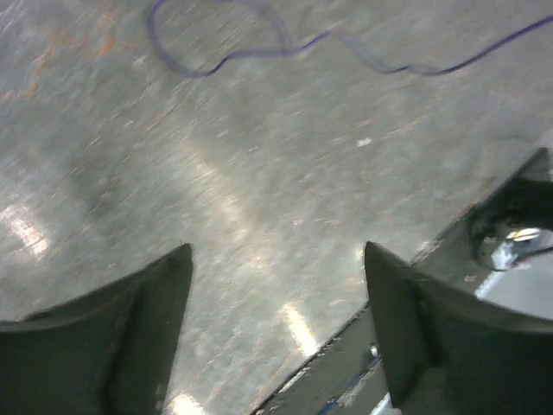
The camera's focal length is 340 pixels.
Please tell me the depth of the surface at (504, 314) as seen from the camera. ~75mm
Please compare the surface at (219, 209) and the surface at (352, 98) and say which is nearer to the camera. the surface at (219, 209)
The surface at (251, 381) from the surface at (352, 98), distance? ~264mm
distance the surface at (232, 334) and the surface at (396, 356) ~191mm
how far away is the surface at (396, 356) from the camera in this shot ~107mm
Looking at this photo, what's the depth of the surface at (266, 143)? ~267mm
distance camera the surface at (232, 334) ~274mm
